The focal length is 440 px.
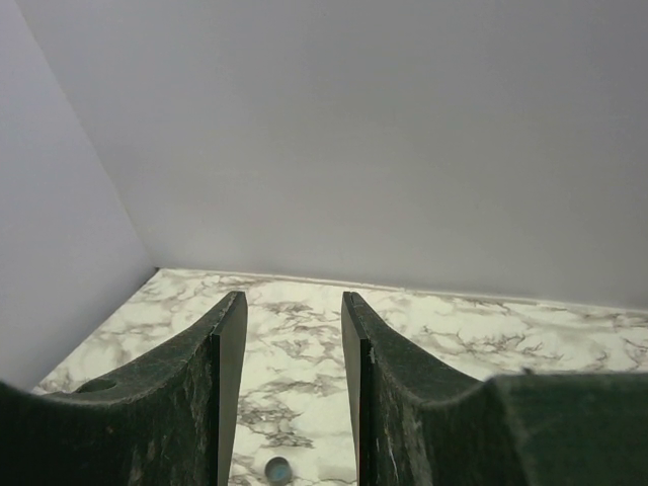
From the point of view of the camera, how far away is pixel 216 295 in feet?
2.966

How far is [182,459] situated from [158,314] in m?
0.875

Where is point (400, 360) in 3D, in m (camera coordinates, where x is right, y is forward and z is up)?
(0.015, 0.087, -0.023)

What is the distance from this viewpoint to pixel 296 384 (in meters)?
0.665

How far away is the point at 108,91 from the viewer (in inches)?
31.70

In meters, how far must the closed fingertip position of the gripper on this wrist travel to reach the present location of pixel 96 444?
0.101

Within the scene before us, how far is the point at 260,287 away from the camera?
0.897 m

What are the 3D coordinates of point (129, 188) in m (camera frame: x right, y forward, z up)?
(-0.427, 0.948, 0.119)

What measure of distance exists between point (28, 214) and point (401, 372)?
36.03 inches

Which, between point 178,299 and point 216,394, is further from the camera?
point 178,299

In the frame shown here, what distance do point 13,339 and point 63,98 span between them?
18.50 inches

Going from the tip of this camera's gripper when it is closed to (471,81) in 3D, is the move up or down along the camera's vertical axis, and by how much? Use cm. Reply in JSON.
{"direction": "up", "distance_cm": 22.7}

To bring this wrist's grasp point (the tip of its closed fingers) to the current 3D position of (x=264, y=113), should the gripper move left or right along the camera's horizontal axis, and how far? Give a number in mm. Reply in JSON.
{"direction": "left", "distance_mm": 87}

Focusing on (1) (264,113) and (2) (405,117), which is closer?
(2) (405,117)

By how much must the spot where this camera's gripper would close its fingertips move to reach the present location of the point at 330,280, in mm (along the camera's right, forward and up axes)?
(22, 719, -55)

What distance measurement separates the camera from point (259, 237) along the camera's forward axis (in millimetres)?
881

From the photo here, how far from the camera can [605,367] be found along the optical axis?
0.588 m

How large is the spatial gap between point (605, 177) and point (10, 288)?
969mm

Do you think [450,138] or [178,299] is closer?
[450,138]

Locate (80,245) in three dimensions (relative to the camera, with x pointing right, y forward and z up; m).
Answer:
(-0.508, 0.897, -0.005)

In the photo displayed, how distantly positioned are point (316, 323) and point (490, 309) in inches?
11.44

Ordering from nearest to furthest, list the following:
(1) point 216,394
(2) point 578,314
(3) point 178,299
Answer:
1. (1) point 216,394
2. (2) point 578,314
3. (3) point 178,299

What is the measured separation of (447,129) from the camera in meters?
0.617

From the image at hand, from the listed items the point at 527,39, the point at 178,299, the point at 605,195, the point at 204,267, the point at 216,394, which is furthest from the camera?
the point at 204,267

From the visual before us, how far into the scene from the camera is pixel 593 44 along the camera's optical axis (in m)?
0.499

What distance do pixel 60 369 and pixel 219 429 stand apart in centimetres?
86.4

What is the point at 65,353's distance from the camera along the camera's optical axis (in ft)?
2.870
